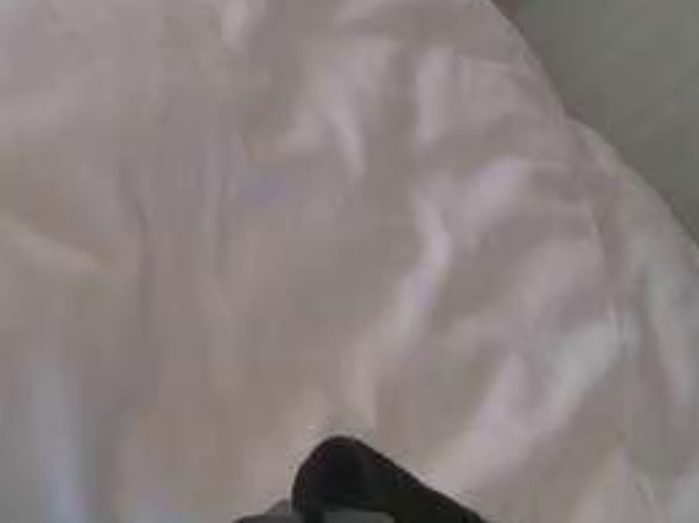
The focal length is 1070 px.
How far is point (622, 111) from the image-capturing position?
3.47 metres

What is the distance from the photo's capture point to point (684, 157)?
3521 mm

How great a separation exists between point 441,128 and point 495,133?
4.22 inches

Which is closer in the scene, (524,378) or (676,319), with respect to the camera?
(524,378)

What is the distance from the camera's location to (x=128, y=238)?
0.38 meters

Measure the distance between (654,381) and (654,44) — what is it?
9.015ft

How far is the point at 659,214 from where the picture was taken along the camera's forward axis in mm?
1386

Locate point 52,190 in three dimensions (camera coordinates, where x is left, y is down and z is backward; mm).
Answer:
(98, -23, -344)

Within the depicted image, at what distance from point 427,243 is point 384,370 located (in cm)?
16.1

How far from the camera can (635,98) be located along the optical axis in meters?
3.45

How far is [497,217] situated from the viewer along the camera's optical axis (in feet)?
2.58

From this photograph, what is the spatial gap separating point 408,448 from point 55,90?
217 millimetres

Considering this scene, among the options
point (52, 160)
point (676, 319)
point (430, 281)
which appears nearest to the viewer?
point (52, 160)

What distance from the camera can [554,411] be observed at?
60.5cm

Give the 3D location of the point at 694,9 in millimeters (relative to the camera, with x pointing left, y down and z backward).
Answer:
(-1025, -755, -3322)

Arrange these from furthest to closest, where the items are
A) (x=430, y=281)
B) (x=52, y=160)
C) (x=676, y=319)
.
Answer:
(x=676, y=319), (x=430, y=281), (x=52, y=160)

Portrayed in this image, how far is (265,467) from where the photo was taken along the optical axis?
38.6cm

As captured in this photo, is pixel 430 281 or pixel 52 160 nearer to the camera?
pixel 52 160

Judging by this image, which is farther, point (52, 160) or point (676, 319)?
point (676, 319)

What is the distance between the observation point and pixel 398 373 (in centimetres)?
50.7

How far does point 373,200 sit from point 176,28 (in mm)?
167

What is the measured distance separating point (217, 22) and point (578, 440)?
0.994 feet

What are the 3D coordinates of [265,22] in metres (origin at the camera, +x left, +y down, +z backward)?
(0.051, -0.143, -0.642)
